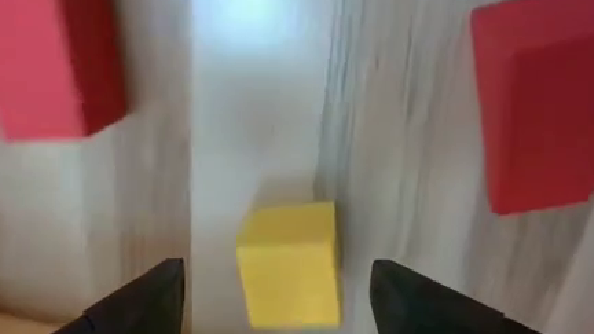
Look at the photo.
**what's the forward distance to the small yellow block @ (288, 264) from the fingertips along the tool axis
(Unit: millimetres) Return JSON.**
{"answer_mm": 23}

